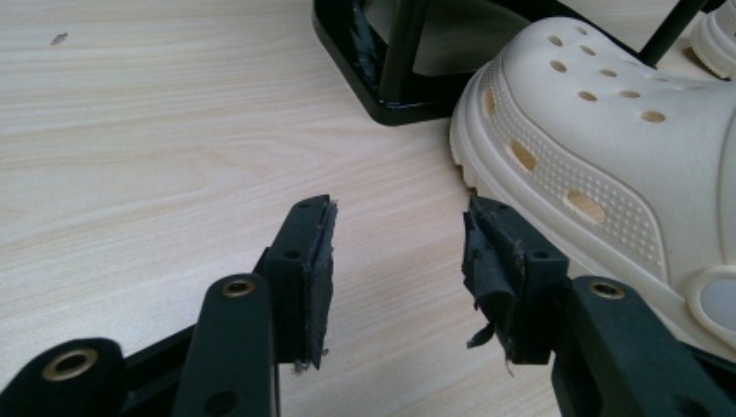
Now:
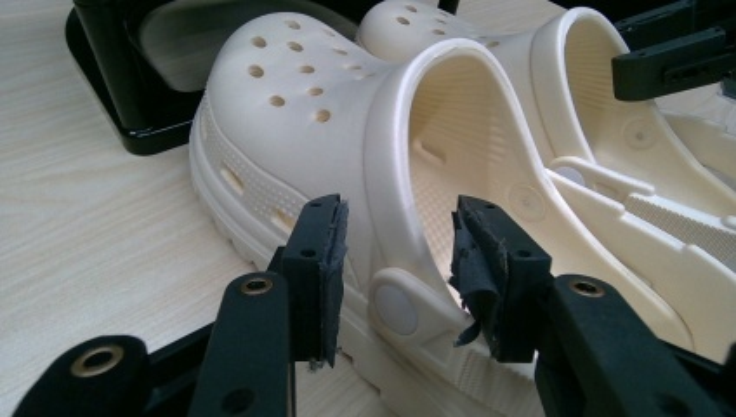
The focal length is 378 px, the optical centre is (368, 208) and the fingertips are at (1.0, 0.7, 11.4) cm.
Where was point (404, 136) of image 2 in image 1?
out of view
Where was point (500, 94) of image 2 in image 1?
out of view
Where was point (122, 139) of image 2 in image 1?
[371, 108]
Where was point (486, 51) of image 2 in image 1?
out of view
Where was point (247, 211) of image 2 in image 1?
[531, 187]
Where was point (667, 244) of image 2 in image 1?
out of view
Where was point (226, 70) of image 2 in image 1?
[528, 61]
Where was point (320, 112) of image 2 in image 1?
[647, 113]
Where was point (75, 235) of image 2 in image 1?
[343, 182]
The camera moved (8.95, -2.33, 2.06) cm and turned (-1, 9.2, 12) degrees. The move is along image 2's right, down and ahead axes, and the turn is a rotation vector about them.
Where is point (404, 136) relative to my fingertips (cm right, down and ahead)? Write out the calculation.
In image 1: out of view, so can't triangulate
Depth ~ 11.2 cm
Right of the camera = (x - centre x) * depth / focal length = (404 - 368) * 11.2 / 378 = 1.1 cm
Down from the camera = (y - centre y) * depth / focal length = (136 - 208) * 11.2 / 378 = -2.1 cm
Offset = (right, down, depth) - fingertips = (1.1, -2.1, 11.2) - (1.0, 0.7, 11.4) = (0.1, -2.8, -0.2) cm
If I closed now, would that point be between the fingertips? no
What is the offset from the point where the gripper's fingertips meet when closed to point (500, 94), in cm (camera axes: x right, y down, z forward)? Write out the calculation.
In image 1: out of view, so can't triangulate
Depth ~ 14.6 cm
Right of the camera = (x - centre x) * depth / focal length = (500 - 368) * 14.6 / 378 = 5.1 cm
Down from the camera = (y - centre y) * depth / focal length = (94 - 208) * 14.6 / 378 = -4.4 cm
Offset = (right, down, depth) - fingertips = (5.1, -4.4, 14.6) - (1.0, 0.7, 11.4) = (4.1, -5.1, 3.2) cm
If I closed now, would that point be between the fingertips? no
